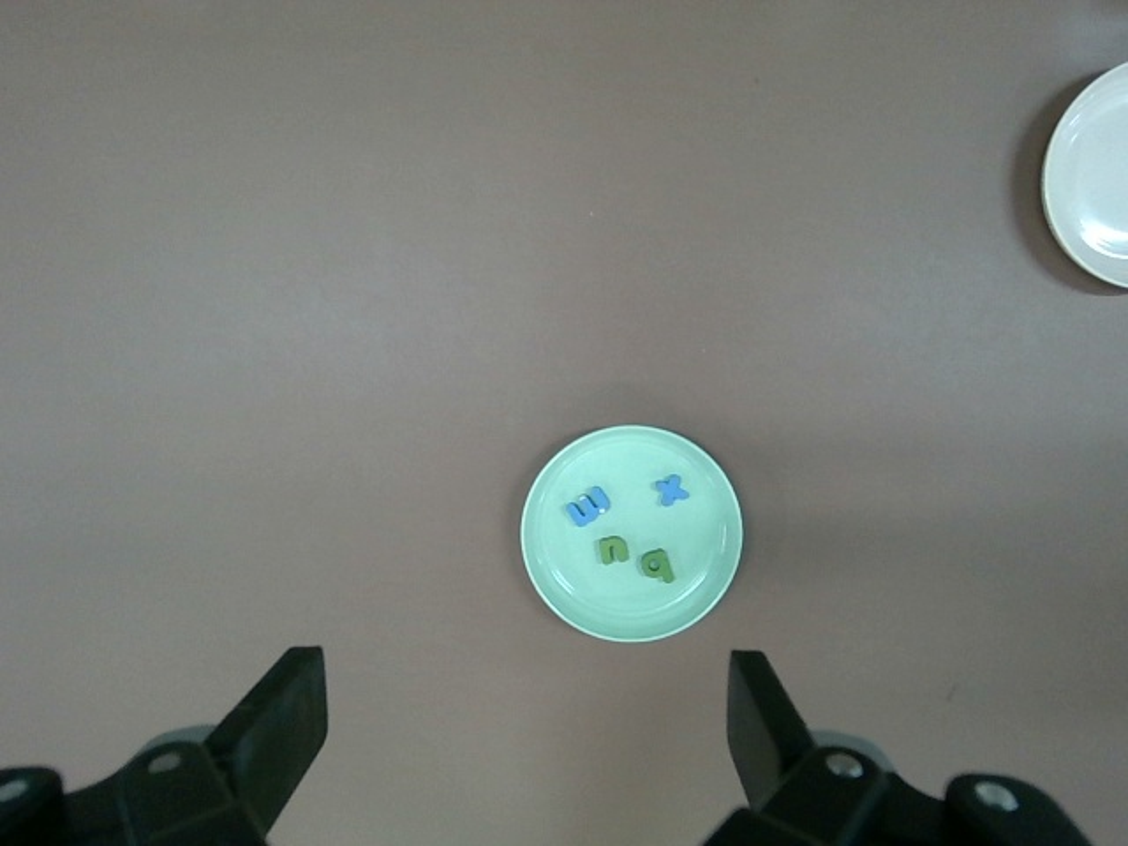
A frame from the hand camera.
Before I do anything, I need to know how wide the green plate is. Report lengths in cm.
20
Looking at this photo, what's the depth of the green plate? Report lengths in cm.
64
